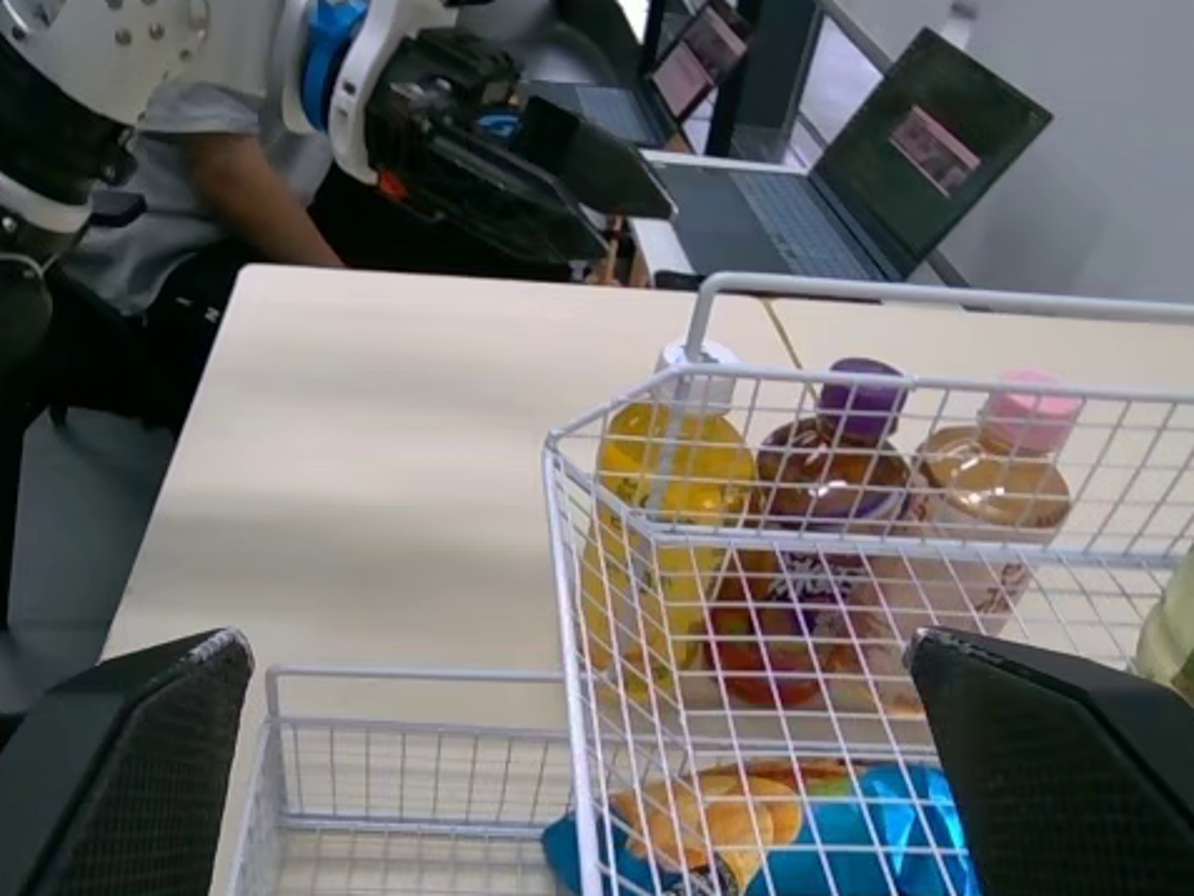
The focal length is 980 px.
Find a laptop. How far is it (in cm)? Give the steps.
Position in the image: (939, 126)
Edge pixels: (691, 260), (1030, 99)
Apparent size = √((1030 - 691)² + (260 - 99)²) = 375 px
Actual size ≈ 37.7 cm
Distance from the camera = focal length · actual size / apparent size = 980 · 37.7 / 375 = 98.5 cm
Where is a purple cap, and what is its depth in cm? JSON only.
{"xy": [862, 411], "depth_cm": 35.5}
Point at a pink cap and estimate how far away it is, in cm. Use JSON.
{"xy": [1005, 424], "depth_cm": 37.0}
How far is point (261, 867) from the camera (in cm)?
36.9
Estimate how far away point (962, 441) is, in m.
0.379
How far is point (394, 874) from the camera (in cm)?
38.8
